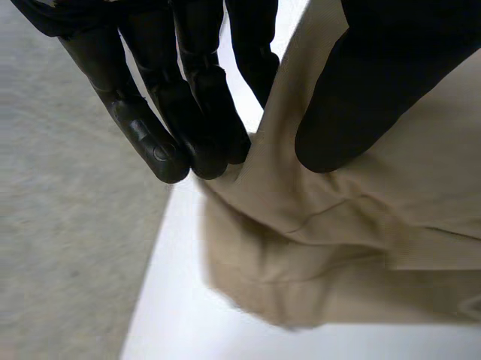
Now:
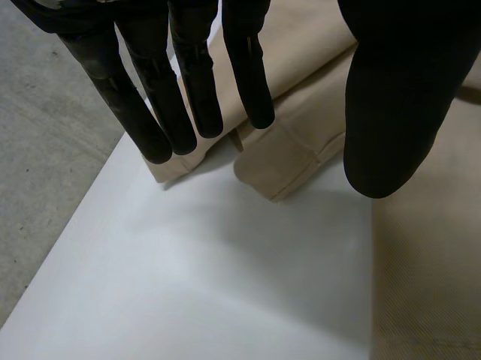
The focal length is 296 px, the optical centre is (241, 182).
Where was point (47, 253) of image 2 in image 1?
[147, 266]
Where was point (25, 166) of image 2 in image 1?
[112, 189]
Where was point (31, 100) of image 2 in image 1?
[104, 126]
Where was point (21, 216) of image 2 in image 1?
[118, 235]
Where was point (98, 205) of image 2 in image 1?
[185, 211]
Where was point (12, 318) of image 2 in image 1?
[133, 329]
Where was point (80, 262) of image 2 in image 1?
[185, 266]
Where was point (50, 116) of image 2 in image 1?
[122, 138]
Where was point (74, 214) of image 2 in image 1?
[162, 225]
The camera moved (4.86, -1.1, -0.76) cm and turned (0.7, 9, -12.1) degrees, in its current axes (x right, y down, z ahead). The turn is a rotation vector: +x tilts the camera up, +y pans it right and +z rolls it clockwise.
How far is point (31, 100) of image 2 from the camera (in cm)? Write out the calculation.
In image 1: (104, 126)
Lens distortion: small
With the camera's turn undone = (104, 126) rotated by (-0.7, -9, 12.1) degrees = (60, 90)
Disparity in x = 60 - 31 = 29 px
Pixels from centre = 60 - 241 = -181 px
Depth = (focal length * move right - pixels from centre * move ahead) / disparity = (296 * 4.86 - (-181) * (-0.76)) / 29 = (1438.56 - 137.56) / 29 = 1301 / 29 = 44.9 cm
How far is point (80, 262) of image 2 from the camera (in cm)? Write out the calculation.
In image 1: (185, 266)
Lens distortion: small
With the camera's turn undone = (185, 266) rotated by (-0.7, -9, 12.1) degrees = (117, 255)
Disparity in x = 117 - 80 = 37 px
Pixels from centre = 117 - 241 = -124 px
Depth = (focal length * move right - pixels from centre * move ahead) / disparity = (296 * 4.86 - (-124) * (-0.76)) / 37 = (1438.56 - 94.24) / 37 = 1344.32 / 37 = 36.3 cm
